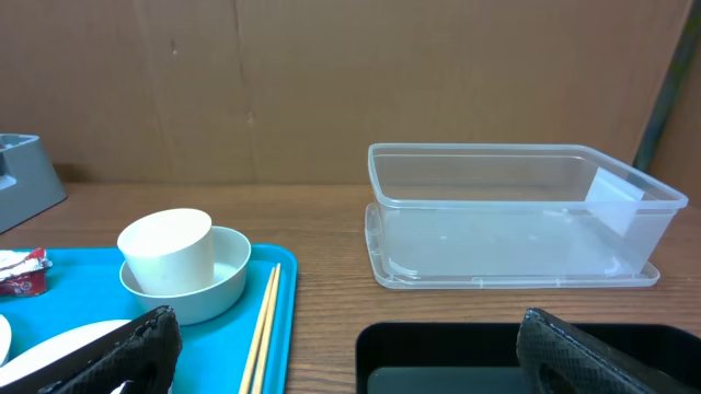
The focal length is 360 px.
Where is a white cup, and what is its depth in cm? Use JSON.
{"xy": [167, 241], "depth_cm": 31.4}
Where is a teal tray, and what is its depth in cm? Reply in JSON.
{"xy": [85, 299], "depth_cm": 36.4}
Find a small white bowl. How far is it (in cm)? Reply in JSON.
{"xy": [198, 305], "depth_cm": 32.0}
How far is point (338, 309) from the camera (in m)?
0.36
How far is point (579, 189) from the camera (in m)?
0.50
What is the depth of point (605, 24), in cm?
52.8
